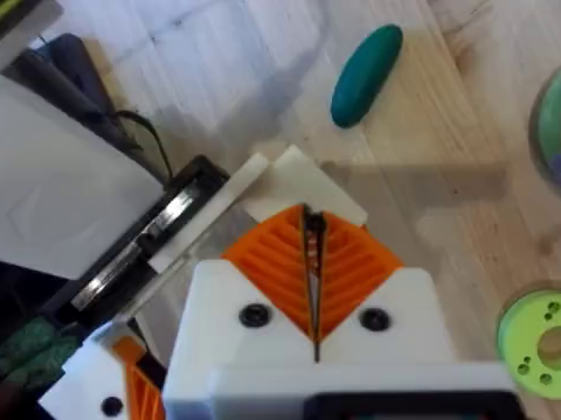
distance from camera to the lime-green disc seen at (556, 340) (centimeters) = 34.9
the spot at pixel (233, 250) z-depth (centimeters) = 17.1
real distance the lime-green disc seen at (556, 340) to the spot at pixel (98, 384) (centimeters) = 34.9
